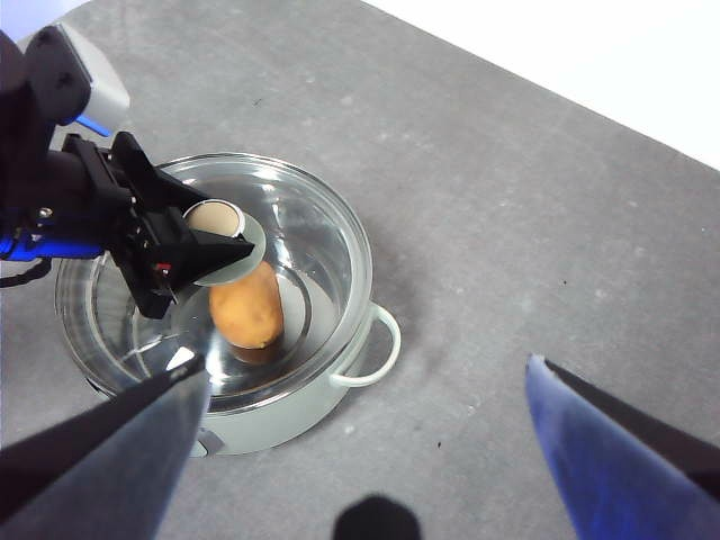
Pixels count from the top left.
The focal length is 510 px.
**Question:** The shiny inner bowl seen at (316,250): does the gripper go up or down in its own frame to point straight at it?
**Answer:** down

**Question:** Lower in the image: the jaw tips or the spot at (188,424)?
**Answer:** the spot at (188,424)

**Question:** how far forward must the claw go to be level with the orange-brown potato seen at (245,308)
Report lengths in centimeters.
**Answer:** 26.5

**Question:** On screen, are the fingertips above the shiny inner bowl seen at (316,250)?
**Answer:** no

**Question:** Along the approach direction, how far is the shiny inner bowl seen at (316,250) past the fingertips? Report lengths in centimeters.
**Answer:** 33.3

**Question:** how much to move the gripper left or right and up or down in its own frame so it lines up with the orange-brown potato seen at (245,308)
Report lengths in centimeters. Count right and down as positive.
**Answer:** -10.1, 11.1

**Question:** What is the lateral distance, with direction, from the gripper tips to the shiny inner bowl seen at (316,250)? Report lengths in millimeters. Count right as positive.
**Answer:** -48

